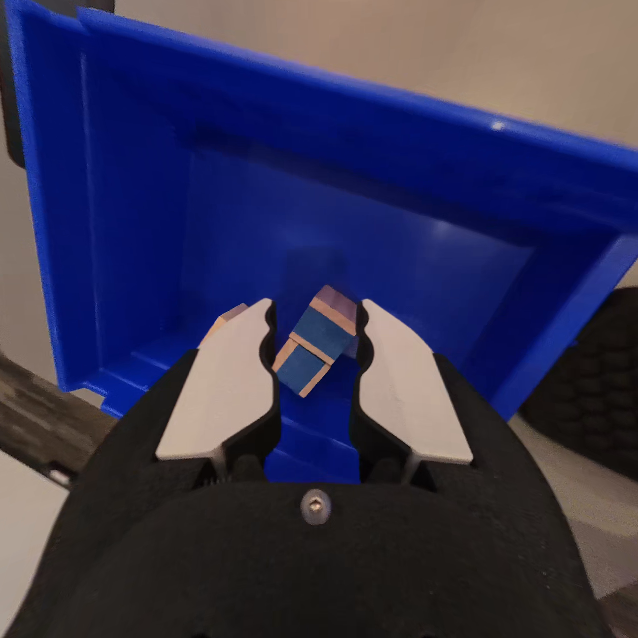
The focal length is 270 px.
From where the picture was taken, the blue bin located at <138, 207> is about 187 millimeters away.
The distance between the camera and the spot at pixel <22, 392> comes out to 1806 millimeters.
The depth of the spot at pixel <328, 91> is 95 millimeters.
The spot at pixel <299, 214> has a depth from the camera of 206 millimeters.
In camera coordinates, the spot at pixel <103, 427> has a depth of 1686 millimeters.
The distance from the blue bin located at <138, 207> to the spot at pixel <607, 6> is 289 millimeters.
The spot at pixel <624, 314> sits 164 millimeters from the camera.
